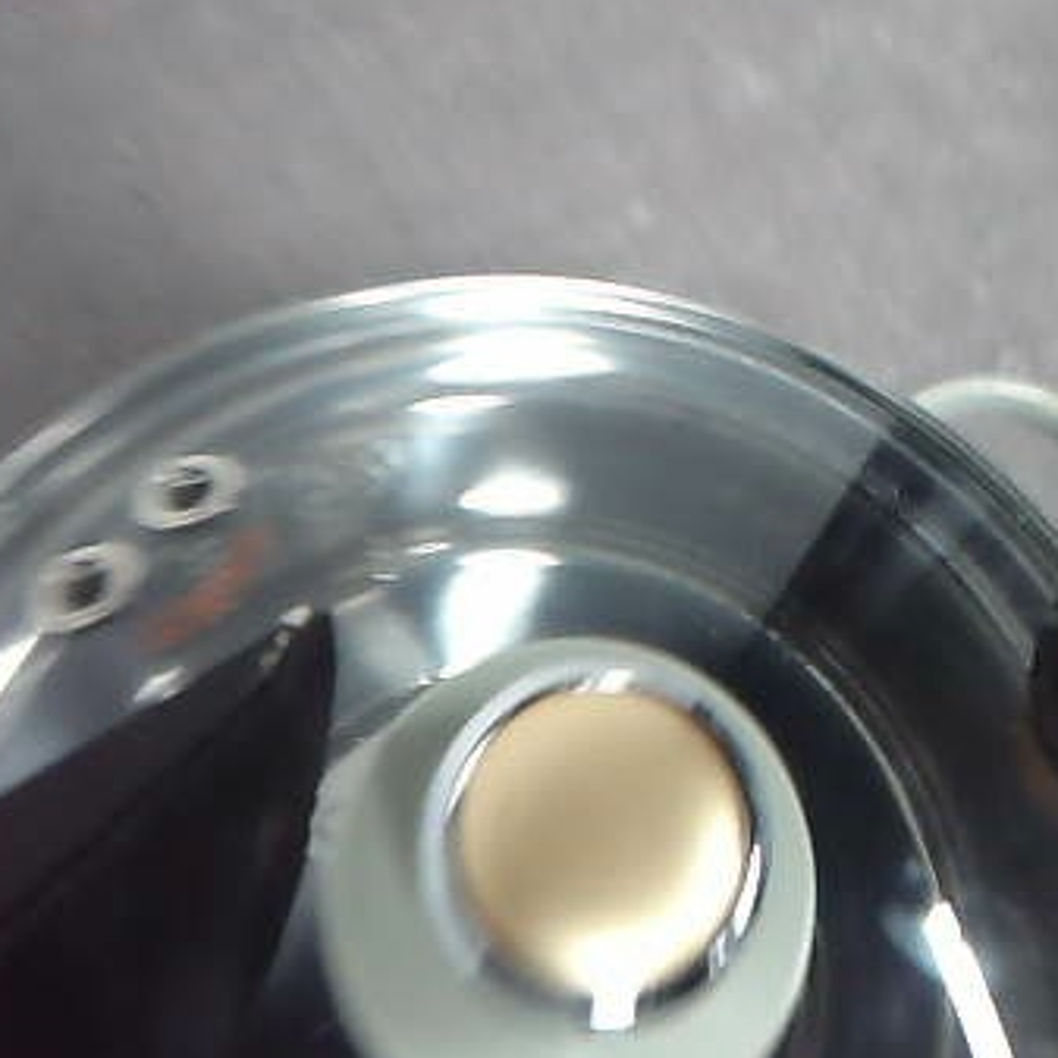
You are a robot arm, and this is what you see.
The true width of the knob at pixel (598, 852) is 4 cm.
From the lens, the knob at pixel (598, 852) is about 19 cm away.
